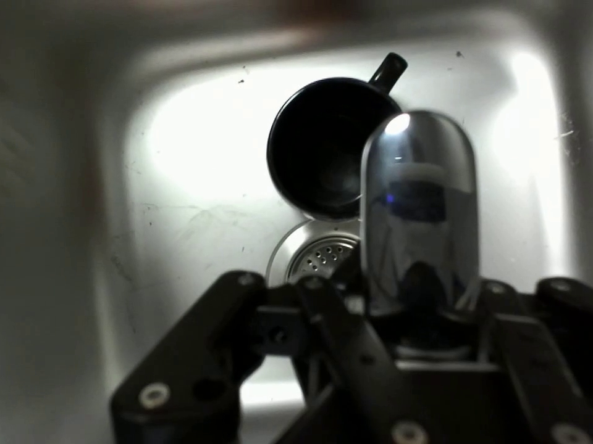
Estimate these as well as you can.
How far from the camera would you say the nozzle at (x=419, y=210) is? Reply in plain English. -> The z-distance from the camera to the nozzle at (x=419, y=210) is 0.127 metres.
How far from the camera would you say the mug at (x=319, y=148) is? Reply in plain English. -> The z-distance from the camera to the mug at (x=319, y=148) is 0.341 metres.
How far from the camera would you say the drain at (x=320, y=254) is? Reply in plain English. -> The z-distance from the camera to the drain at (x=320, y=254) is 0.396 metres.
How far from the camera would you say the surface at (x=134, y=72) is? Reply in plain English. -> The z-distance from the camera to the surface at (x=134, y=72) is 0.386 metres.
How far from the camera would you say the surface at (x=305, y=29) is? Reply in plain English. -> The z-distance from the camera to the surface at (x=305, y=29) is 0.385 metres.
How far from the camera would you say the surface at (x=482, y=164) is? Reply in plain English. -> The z-distance from the camera to the surface at (x=482, y=164) is 0.382 metres.
